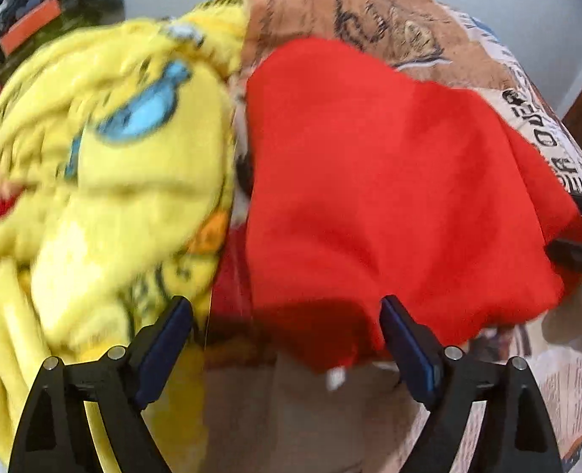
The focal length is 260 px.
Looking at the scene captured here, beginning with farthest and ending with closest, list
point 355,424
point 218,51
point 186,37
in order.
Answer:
1. point 218,51
2. point 186,37
3. point 355,424

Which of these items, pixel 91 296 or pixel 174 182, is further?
pixel 174 182

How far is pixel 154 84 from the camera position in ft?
0.359

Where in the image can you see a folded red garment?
(390,193)

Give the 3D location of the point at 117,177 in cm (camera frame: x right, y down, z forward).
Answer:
(-8.3, -2.8, 10.2)

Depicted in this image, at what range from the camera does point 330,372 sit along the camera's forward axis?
0.128m

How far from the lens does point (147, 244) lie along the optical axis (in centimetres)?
10.1

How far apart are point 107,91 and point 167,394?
158 millimetres

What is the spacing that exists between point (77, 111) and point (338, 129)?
0.577ft

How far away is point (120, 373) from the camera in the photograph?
5.8cm

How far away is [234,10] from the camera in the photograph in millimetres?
199

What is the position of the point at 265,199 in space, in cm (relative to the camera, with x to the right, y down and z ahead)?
(-1.2, -1.7, 11.9)

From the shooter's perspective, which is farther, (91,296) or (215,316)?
(215,316)

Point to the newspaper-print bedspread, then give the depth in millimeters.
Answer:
(368,20), 244 millimeters

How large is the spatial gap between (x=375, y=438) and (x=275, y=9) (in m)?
0.365

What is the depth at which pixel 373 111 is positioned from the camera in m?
0.151

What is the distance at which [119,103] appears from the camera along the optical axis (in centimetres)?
10.3

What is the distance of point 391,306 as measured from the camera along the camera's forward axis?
0.314 ft
